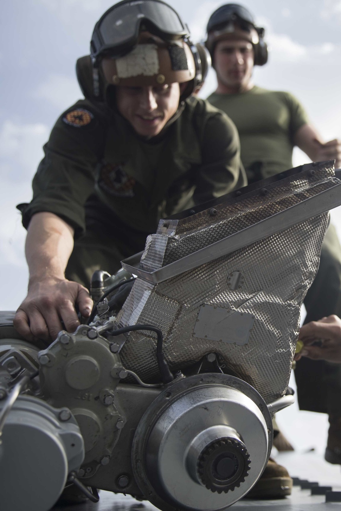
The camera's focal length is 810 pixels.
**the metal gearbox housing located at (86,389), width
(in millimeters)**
136

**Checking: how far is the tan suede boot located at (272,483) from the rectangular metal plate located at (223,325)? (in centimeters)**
50.5

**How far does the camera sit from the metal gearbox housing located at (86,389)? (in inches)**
52.2

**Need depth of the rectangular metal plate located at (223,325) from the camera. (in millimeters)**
1396

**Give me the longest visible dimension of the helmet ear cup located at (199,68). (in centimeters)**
13.8

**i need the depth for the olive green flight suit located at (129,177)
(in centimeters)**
209.1

